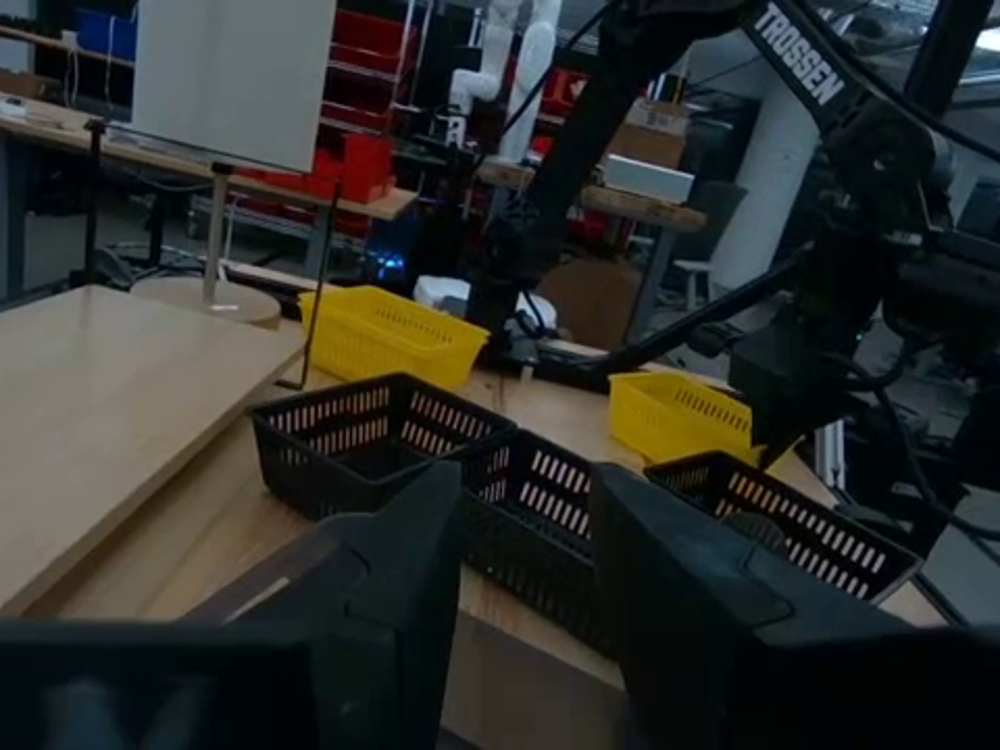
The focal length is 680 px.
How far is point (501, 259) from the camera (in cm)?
72.9
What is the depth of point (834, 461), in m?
0.694
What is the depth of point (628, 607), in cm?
8.8
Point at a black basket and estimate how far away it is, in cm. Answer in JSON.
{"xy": [351, 438], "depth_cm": 51.1}
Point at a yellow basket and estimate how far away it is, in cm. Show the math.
Position in the image: (382, 334)
Edges: (317, 325), (476, 356)
Span in the image = sqrt((476 - 317)^2 + (356 - 325)^2) = 162 px
Real span: about 15.4 cm
Distance = focal length * real span / span in the image = 680 * 15.4 / 162 = 64.6 cm
